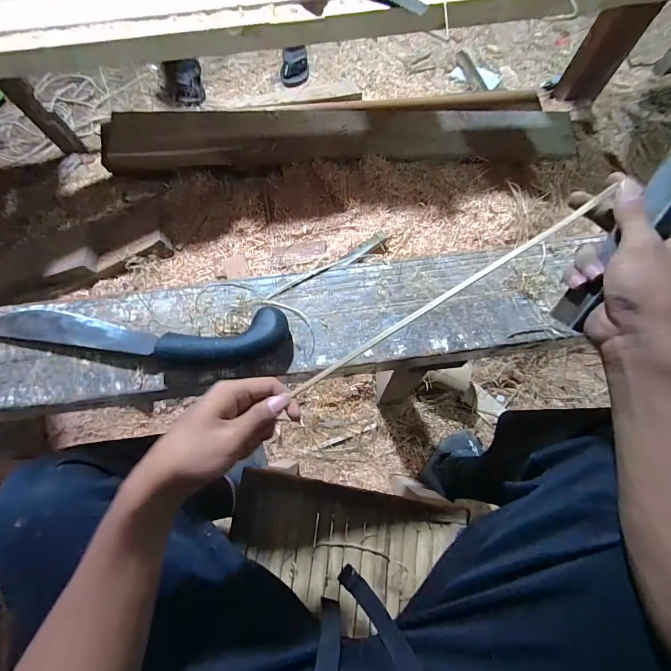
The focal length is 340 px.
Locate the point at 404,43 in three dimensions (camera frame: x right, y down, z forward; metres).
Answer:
(0.289, -1.248, 1.434)

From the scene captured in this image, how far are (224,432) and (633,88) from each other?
183.9 centimetres

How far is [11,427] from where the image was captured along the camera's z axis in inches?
29.80

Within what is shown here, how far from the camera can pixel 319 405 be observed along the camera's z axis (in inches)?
34.63

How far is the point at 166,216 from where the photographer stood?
938mm

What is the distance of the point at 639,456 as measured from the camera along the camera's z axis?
0.27 meters

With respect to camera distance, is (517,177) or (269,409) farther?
(517,177)

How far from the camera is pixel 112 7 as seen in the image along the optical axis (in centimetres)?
63.1

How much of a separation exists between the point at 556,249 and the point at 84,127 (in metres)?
1.72

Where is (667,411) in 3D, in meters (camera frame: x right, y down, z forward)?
(0.236, 0.054, 0.250)

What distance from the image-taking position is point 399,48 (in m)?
1.42

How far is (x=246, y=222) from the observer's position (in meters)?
0.89

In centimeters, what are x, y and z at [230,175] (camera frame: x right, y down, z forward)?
(-30.8, -46.6, 97.4)

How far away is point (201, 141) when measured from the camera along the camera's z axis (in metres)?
0.96

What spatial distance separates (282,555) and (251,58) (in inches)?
70.43

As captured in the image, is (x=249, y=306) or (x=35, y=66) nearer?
(x=249, y=306)

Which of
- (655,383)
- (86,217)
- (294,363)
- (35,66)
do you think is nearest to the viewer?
(655,383)

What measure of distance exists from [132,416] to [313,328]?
0.73 meters

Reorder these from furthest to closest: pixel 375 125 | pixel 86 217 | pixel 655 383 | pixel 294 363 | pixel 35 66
1. pixel 35 66
2. pixel 86 217
3. pixel 375 125
4. pixel 294 363
5. pixel 655 383

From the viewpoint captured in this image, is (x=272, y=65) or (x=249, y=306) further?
(x=272, y=65)

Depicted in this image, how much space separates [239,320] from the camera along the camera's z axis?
390 millimetres

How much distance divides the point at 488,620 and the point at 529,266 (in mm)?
381

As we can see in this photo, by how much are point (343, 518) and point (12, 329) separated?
0.50 metres
